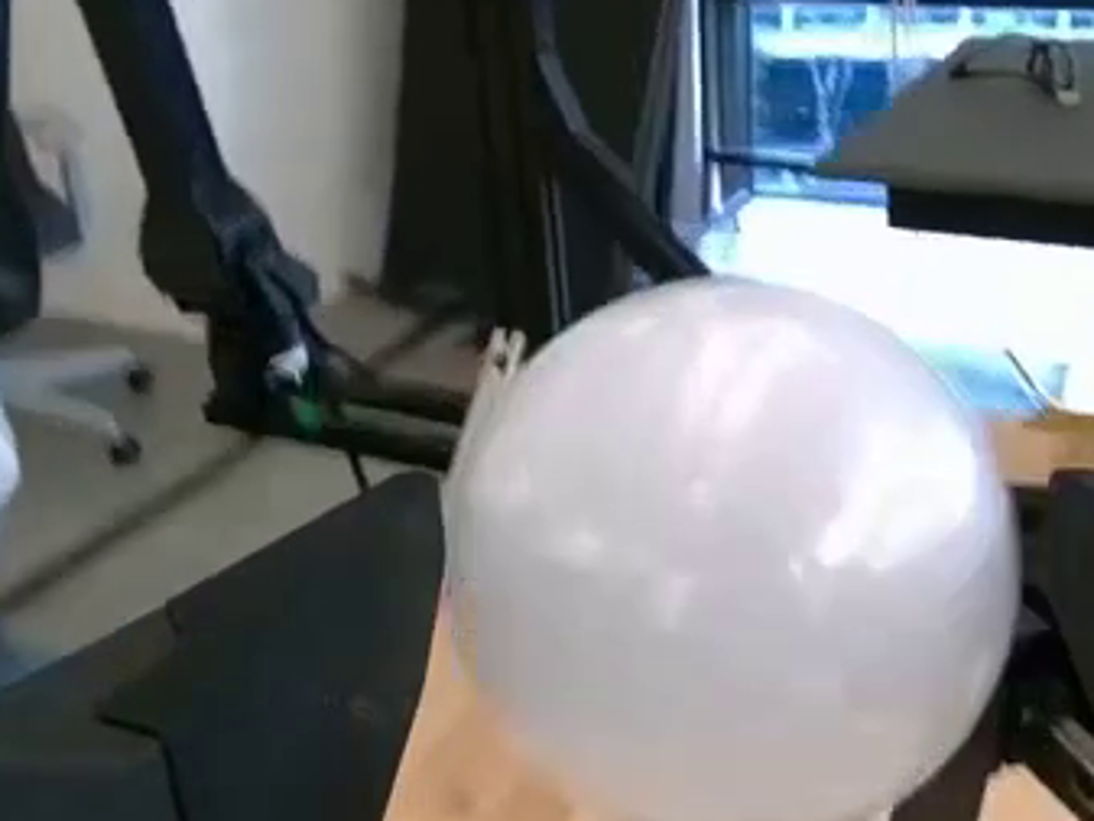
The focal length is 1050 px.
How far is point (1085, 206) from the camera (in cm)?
74.9
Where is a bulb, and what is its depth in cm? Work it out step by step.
Pixel: (738, 579)
Edge pixels: (543, 351), (924, 780)
Apparent size = sqrt((924 - 543)^2 + (780 - 351)^2) = 574 px
Physical size: about 5.7 cm
Depth = focal length * physical size / apparent size = 1050 * 5.7 / 574 = 10.4 cm
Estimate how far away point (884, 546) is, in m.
0.097
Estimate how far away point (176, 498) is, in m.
2.085
